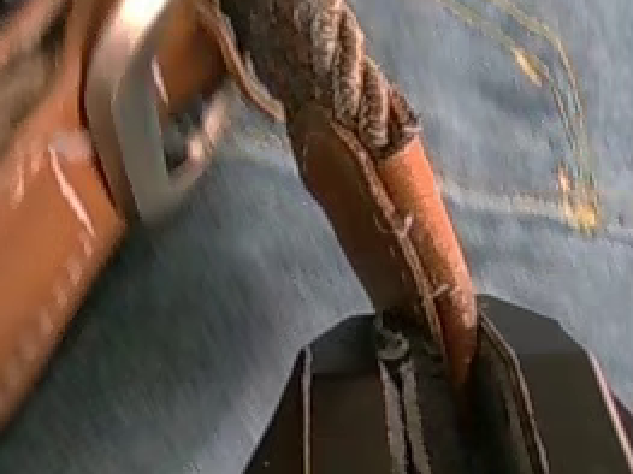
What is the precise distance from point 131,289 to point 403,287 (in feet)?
0.15

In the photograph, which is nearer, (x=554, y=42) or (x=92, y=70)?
(x=92, y=70)

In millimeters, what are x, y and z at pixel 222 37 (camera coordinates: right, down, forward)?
(-10, -21, 101)

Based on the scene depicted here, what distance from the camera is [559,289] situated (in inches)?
7.91

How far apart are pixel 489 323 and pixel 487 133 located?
0.12 meters

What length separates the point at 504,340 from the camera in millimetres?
77

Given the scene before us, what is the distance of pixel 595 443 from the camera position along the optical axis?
6.6cm

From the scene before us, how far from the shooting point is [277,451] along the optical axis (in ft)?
0.23

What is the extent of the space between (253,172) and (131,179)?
0.163 ft

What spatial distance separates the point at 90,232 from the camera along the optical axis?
8.7 centimetres

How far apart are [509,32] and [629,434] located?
149 mm

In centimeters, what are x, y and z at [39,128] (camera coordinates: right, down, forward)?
(-2.3, -0.9, 7.9)

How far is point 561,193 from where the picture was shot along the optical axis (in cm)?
20.8

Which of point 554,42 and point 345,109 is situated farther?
point 554,42

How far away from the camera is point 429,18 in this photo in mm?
183

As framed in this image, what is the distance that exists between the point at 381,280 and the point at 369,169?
10 mm

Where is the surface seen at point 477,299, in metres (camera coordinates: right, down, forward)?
(0.015, 0.006, 0.086)

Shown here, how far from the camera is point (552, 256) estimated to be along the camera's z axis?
0.664ft

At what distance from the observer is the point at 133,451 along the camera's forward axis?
0.12 meters

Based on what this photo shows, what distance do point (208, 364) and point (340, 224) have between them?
45 mm
